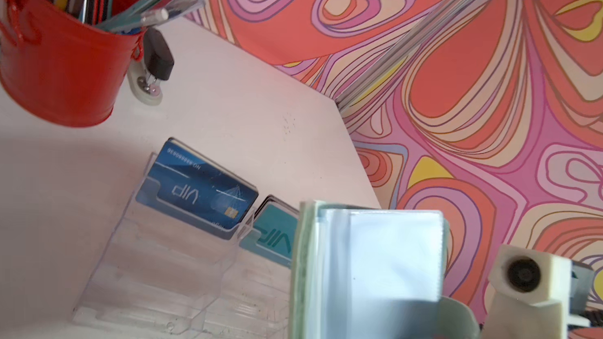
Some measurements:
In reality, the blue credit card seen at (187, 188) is 5.5 centimetres wide.
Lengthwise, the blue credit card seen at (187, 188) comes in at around 8.7 centimetres.
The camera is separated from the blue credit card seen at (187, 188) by 23.0 centimetres.
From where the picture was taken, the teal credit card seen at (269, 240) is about 27.9 centimetres away.
